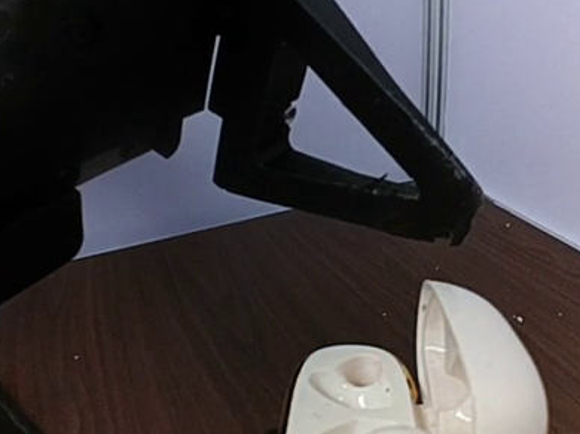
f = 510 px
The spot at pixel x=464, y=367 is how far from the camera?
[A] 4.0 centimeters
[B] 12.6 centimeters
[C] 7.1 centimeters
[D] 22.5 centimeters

C

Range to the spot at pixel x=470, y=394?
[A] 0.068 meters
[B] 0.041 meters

A

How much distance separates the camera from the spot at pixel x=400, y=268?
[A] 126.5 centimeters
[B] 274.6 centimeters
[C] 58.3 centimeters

C

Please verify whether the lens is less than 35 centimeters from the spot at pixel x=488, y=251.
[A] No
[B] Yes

A

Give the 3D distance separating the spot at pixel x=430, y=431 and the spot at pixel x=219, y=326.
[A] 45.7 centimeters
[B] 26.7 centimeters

A

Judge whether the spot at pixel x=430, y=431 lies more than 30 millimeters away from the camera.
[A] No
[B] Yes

B

